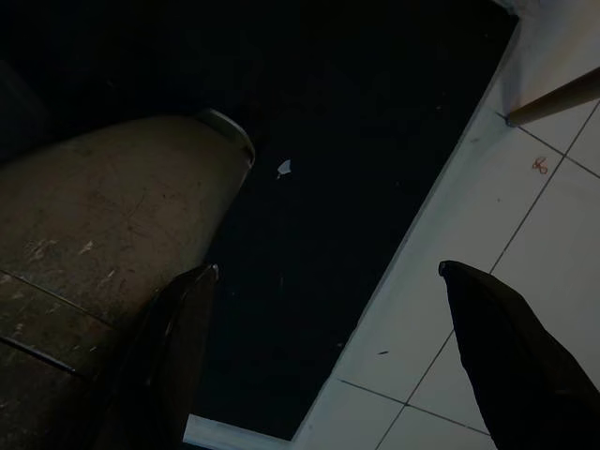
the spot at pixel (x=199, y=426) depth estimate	72.5 cm
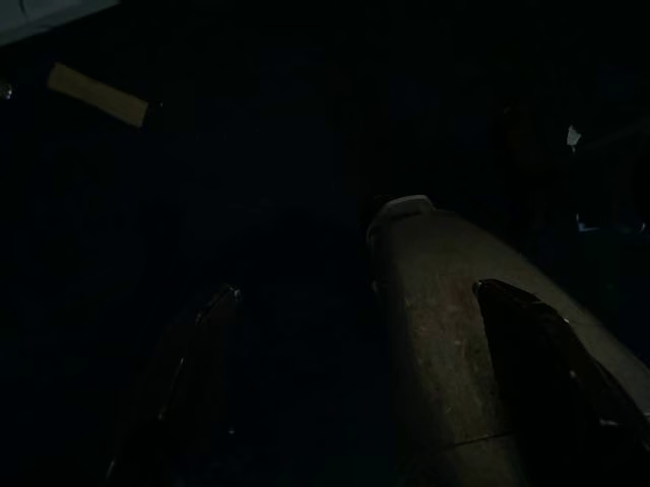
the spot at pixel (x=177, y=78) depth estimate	59.6 cm
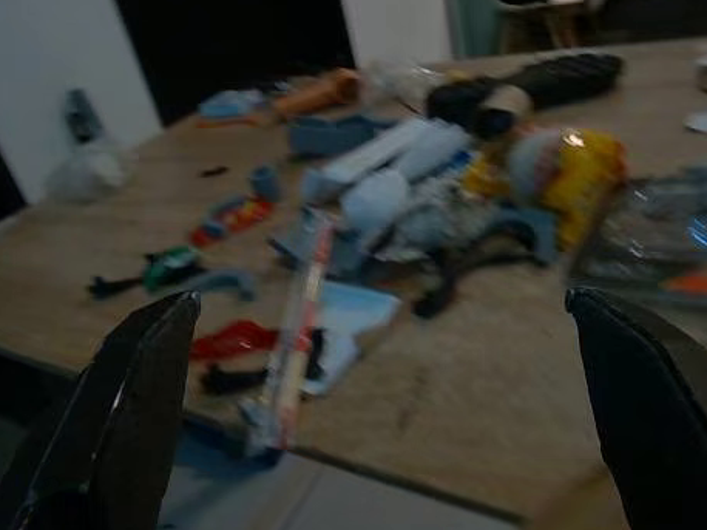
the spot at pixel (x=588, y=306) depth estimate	10.3 cm
